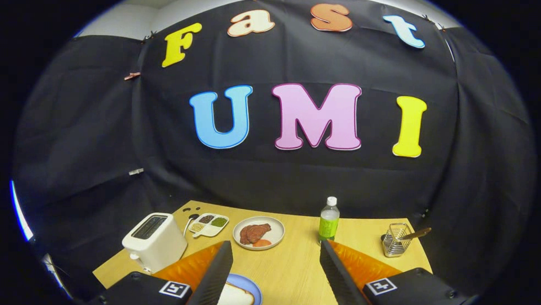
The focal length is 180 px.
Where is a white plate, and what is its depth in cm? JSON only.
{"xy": [274, 235], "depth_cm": 65.3}
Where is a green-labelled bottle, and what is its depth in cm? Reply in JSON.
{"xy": [330, 212], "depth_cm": 52.1}
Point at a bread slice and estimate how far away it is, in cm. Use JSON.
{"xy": [237, 299], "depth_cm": 34.3}
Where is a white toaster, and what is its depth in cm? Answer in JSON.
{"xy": [154, 242], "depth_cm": 39.1}
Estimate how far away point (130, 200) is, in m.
0.84
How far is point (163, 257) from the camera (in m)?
0.41
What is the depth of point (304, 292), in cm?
39.0
